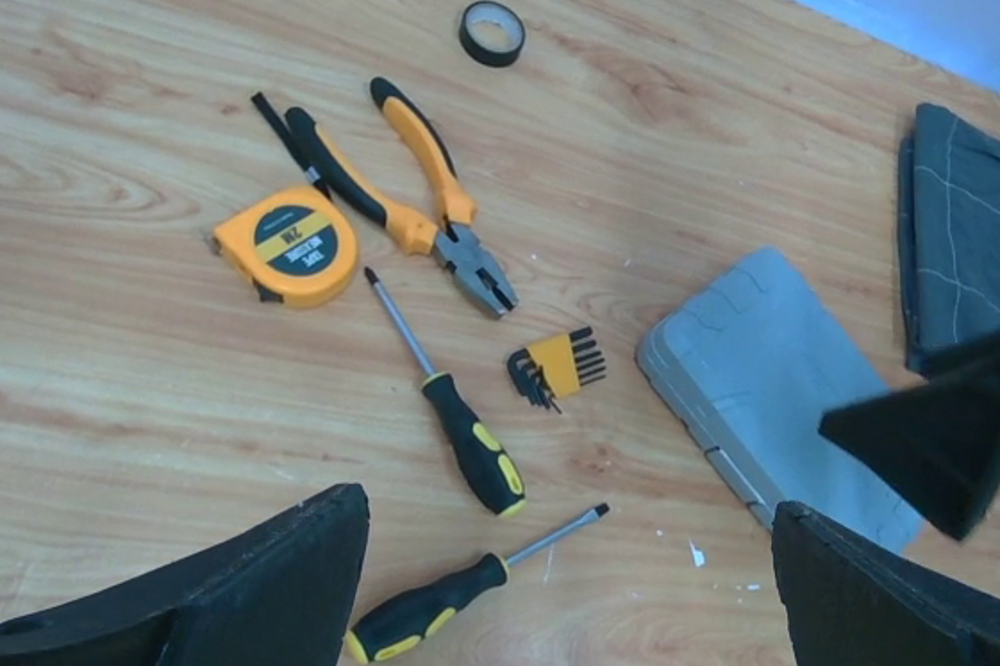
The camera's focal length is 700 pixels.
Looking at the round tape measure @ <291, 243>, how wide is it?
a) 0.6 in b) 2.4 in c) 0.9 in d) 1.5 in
b) 2.4 in
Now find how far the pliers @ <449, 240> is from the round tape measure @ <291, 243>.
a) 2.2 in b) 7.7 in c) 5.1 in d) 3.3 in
d) 3.3 in
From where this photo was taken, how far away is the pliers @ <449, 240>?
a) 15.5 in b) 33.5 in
a) 15.5 in
